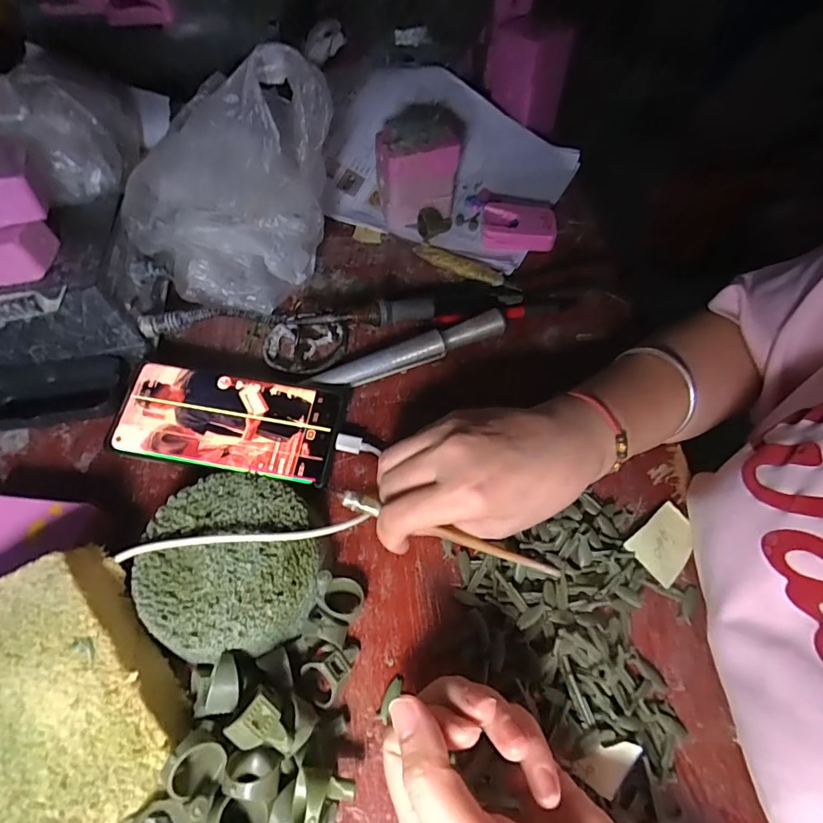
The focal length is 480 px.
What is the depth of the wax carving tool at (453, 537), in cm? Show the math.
Edge pixels: (340, 497), (559, 570)
True span across the view: about 13.8 cm
Span in pixels = sqrt((559 - 340)^2 + (570 - 497)^2) = 231 px
Depth = focal length * true span / span in pixels = 480 * 13.8 / 231 = 28.7 cm
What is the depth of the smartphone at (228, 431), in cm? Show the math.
Edge pixels: (124, 402), (336, 439)
True span across the view: about 15.8 cm
Span in pixels = sqrt((336 - 124)^2 + (439 - 402)^2) = 215 px
Depth = focal length * true span / span in pixels = 480 * 15.8 / 215 = 35.3 cm
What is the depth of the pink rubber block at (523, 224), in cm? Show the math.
Edge pixels: (480, 226), (556, 226)
True span across the view: about 7.6 cm
Span in pixels = 556 - 480 = 76 px
Depth = focal length * true span / span in pixels = 480 * 7.6 / 76 = 48.0 cm
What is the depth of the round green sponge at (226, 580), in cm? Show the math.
Edge pixels: (131, 568), (321, 568)
True span across the view: about 11.2 cm
Span in pixels = 321 - 131 = 190 px
Depth = focal length * true span / span in pixels = 480 * 11.2 / 190 = 28.3 cm
